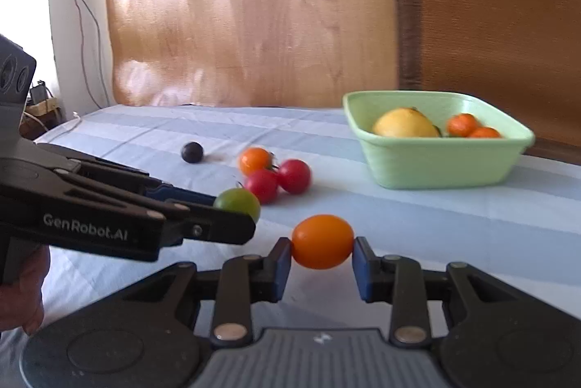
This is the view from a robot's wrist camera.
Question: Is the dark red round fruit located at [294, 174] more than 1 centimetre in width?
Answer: Yes.

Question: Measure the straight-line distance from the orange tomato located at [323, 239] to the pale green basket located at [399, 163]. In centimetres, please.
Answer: I'd say 12.7 centimetres.

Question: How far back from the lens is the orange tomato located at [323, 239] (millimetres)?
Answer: 136 millimetres or so.

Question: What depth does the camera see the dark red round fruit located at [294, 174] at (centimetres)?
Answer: 24.9 centimetres or so.

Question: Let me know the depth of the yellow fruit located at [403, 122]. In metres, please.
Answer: That's 0.252 metres.

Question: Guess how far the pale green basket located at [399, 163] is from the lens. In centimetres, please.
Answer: 24.0 centimetres from the camera.

